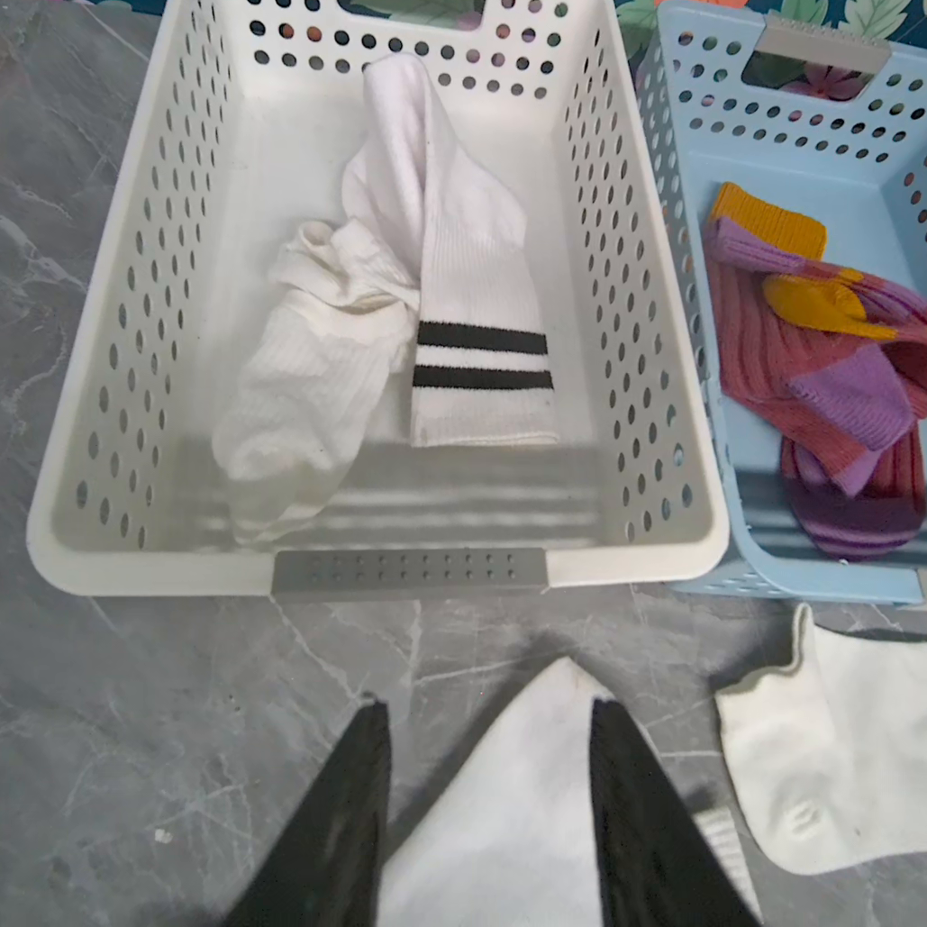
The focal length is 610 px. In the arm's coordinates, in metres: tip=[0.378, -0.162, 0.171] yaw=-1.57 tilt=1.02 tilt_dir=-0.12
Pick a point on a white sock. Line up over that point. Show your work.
White sock: at (881, 756)
Where the gripper would land: (417, 757)
Error right in the picture ≈ 0.199 m
Error up in the picture ≈ 0.001 m
Picture right, in the arm's axes = (cos(yaw), sin(yaw)) = (cos(-1.57), sin(-1.57)) = (0.001, -1.000)
Picture up, in the arm's axes = (-sin(yaw), cos(yaw)) = (1.000, 0.001)
Move = error right × picture right + error up × picture up = 0.199 × (0.001, -1.000) + 0.001 × (1.000, 0.001) = (0.001, -0.199) m
Target = tip + move = (0.378, -0.162) + (0.001, -0.199) = (0.379, -0.361) m
Length of the move = √(0.001² + (-0.199)²) = 0.199 m
Lined up before moving (within 0.02 m)? 0.199 ≥ 0.02, so no
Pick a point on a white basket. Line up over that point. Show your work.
White basket: at (604, 508)
Where the gripper would land: (417, 757)
Error right in the picture ≈ 0.078 m
Error up in the picture ≈ 0.093 m
Picture right, in the arm's axes = (cos(yaw), sin(yaw)) = (cos(-1.57), sin(-1.57)) = (0.001, -1.000)
Picture up, in the arm's axes = (-sin(yaw), cos(yaw)) = (1.000, 0.001)
Move = error right × picture right + error up × picture up = 0.078 × (0.001, -1.000) + 0.093 × (1.000, 0.001) = (0.093, -0.078) m
Target = tip + move = (0.378, -0.162) + (0.093, -0.078) = (0.471, -0.240) m
Length of the move = √(0.093² + (-0.078)²) = 0.121 m
Lined up before moving (within 0.02 m)? 0.121 ≥ 0.02, so no
